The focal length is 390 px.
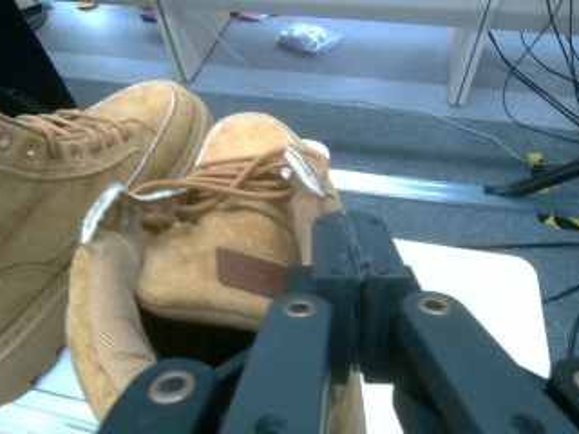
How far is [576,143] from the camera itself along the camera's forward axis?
4.885 ft

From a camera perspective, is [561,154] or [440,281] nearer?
[440,281]

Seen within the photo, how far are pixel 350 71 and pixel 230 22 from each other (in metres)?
0.793

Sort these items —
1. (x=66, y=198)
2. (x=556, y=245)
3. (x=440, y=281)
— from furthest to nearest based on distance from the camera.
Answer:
(x=556, y=245) > (x=440, y=281) > (x=66, y=198)

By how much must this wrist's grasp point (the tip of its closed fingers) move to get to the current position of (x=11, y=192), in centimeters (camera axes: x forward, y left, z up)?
(9.6, 15.7, 1.9)

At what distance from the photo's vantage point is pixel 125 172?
27.9 centimetres

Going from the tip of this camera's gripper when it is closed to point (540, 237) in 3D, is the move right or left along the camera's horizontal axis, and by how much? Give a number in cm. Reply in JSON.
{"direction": "right", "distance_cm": 80.1}

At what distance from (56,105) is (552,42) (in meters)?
2.258

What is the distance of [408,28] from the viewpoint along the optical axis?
6.801ft

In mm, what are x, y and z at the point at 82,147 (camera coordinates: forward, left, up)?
(251, 129, 43)

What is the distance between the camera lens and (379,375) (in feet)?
0.268

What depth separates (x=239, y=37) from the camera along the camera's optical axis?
2087mm

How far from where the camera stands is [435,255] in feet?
1.587

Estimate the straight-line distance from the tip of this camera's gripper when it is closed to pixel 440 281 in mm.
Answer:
394

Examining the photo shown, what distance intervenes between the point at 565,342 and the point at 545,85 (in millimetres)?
1217

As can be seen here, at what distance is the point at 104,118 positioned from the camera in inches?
11.33

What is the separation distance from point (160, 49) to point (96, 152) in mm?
2050

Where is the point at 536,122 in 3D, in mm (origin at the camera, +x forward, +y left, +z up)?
(1575, -1025, 394)

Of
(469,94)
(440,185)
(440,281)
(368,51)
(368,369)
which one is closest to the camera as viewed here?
(368,369)

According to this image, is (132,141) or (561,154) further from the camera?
(561,154)

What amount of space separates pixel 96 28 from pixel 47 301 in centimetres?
246.6

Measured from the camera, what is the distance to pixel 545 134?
5.018 ft

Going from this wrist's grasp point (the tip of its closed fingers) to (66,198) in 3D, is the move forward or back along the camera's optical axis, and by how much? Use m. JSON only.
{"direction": "forward", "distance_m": 0.125}

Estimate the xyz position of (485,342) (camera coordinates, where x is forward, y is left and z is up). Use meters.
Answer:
(0.060, -0.031, -0.020)

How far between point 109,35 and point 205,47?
0.631m

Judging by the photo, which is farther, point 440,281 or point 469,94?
point 469,94

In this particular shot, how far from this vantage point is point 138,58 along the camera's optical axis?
201.7cm
